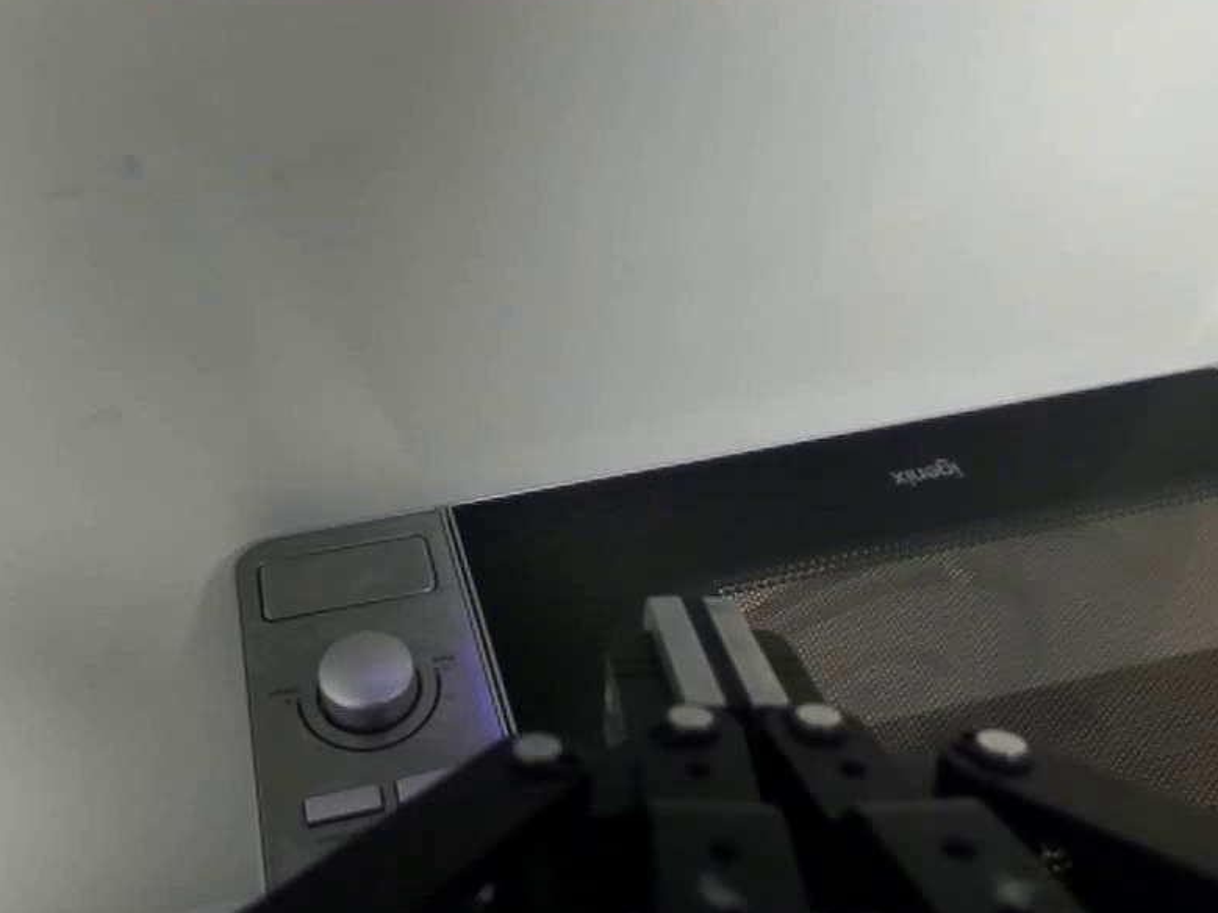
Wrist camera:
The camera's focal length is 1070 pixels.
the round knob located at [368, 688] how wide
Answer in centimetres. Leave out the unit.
3.0
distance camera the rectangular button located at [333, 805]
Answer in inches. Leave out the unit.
12.1
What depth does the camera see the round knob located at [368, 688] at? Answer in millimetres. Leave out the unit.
322
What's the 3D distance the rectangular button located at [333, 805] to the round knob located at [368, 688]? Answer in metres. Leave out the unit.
0.036
